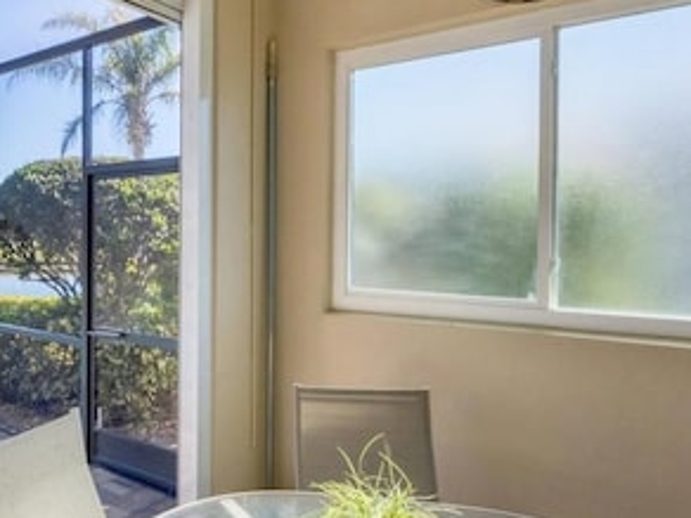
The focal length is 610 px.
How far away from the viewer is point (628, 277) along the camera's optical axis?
268 centimetres

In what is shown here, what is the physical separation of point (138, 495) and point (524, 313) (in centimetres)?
233

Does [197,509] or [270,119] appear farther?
[270,119]

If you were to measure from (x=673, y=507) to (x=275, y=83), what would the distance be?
2.39 m

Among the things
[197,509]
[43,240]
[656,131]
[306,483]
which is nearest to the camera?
[197,509]

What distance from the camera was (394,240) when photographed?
3103 mm

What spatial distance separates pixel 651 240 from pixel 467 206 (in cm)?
68

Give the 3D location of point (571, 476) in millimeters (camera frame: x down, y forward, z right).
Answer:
(818, 2664, 796)

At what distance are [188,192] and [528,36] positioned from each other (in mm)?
1611

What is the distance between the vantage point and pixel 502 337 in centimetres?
277

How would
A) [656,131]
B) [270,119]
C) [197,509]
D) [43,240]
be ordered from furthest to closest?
1. [43,240]
2. [270,119]
3. [656,131]
4. [197,509]

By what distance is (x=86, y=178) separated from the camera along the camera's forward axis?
379 centimetres

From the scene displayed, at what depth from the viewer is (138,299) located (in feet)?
11.9

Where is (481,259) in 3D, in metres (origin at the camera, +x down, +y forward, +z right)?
(-0.01, 2.92, 0.54)

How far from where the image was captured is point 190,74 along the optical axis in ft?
9.27

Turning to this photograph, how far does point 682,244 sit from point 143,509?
2.80 meters

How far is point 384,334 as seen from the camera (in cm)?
301

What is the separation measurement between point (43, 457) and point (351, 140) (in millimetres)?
2158

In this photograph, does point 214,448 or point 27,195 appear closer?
point 214,448

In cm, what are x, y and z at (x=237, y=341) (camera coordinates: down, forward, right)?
(41, 304, -56)

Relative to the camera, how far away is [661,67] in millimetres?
2624

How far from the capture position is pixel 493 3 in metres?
2.77
